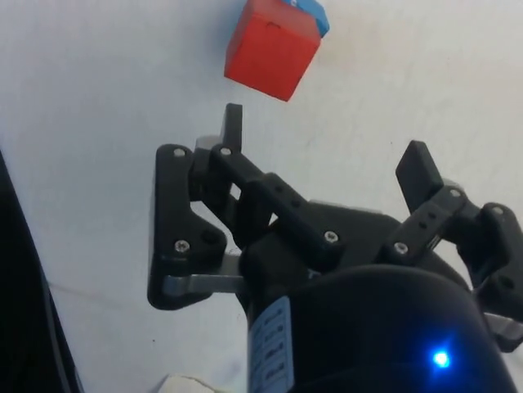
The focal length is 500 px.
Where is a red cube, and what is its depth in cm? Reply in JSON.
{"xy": [274, 41], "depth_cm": 32.4}
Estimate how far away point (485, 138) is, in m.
0.494
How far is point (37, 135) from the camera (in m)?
0.482
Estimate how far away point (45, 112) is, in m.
0.467
